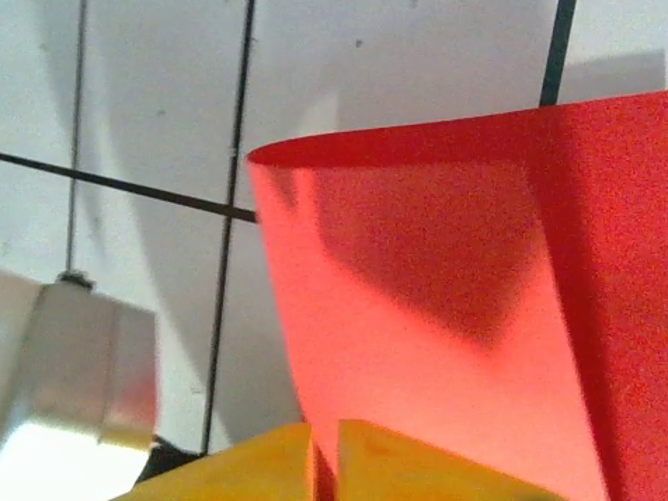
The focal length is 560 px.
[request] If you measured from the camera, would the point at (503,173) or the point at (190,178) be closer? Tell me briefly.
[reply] Closer: the point at (503,173)
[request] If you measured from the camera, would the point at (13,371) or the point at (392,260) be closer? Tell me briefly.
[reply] Closer: the point at (13,371)
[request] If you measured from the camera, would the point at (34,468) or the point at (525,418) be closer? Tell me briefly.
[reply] Closer: the point at (34,468)
